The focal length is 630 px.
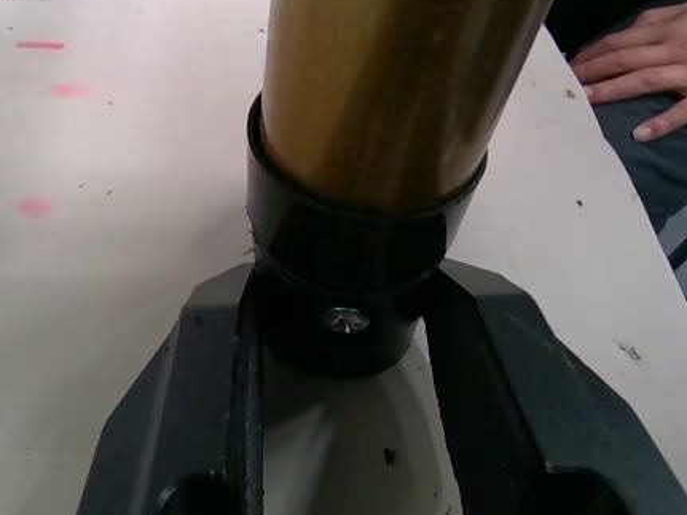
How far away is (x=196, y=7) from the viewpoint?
0.153 m

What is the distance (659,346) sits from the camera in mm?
114

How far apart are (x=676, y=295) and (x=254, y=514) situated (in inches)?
3.63

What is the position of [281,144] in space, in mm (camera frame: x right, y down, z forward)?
(-7, -13, 70)

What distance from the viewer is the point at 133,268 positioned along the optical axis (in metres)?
0.102

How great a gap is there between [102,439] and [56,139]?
7.6 centimetres

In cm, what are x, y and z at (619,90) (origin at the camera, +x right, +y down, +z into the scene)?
(23.0, -14.1, 53.9)

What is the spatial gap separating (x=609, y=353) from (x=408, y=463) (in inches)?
1.62

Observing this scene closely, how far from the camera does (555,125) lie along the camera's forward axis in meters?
0.151

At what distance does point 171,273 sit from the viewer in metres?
0.103

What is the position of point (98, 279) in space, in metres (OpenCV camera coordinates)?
(-0.040, 0.004, 0.100)

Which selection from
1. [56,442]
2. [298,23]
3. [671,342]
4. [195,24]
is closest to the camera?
[298,23]

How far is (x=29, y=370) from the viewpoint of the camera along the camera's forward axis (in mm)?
88

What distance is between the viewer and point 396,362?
104 millimetres

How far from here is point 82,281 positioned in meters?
0.099

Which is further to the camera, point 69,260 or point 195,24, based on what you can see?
point 195,24

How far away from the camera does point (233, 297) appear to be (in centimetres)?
8.1

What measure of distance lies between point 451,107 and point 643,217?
0.088 metres

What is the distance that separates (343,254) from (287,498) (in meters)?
0.037

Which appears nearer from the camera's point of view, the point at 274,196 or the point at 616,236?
the point at 274,196

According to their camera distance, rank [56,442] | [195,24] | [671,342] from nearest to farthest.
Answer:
1. [56,442]
2. [671,342]
3. [195,24]

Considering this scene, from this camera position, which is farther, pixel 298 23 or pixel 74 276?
pixel 74 276
